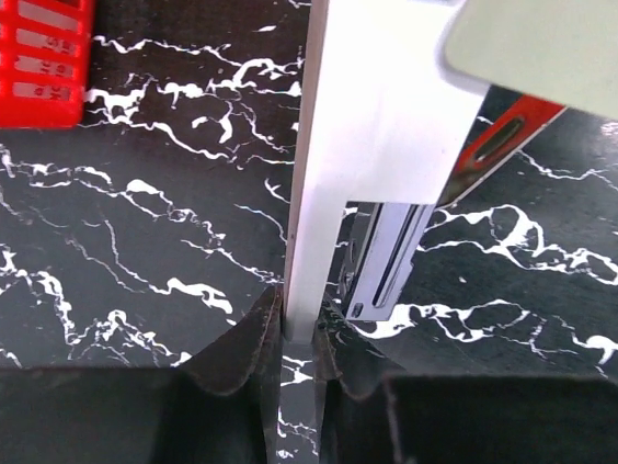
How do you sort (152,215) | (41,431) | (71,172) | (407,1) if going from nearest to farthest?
(41,431) → (407,1) → (152,215) → (71,172)

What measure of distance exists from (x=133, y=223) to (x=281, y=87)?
0.465 feet

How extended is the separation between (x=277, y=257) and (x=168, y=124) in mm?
114

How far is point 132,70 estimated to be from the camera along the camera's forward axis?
286mm

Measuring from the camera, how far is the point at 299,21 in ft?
0.788

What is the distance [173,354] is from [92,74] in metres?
0.206

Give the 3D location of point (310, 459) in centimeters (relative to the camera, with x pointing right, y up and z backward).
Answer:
(0.1, -14.4, -26.6)

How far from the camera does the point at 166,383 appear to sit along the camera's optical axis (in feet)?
0.116

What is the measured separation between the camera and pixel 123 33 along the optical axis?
285mm

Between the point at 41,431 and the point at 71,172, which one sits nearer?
the point at 41,431

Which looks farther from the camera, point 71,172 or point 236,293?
point 71,172

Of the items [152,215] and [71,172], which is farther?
[71,172]

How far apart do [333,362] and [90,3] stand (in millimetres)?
298

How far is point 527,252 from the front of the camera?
0.689 feet

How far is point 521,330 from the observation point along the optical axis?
0.704 feet

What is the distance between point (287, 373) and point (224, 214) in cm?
10.8

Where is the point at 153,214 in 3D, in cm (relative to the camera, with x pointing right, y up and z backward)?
(-10.6, 1.2, -29.1)

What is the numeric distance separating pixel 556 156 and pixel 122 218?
270mm

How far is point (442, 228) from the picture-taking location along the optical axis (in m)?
0.224

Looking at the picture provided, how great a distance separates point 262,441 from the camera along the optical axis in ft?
0.264

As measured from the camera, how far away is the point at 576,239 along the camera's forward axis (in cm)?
20.2

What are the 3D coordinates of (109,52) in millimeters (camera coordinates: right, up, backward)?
(-137, 123, -291)

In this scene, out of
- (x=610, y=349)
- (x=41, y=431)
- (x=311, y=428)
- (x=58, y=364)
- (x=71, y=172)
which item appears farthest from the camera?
(x=58, y=364)
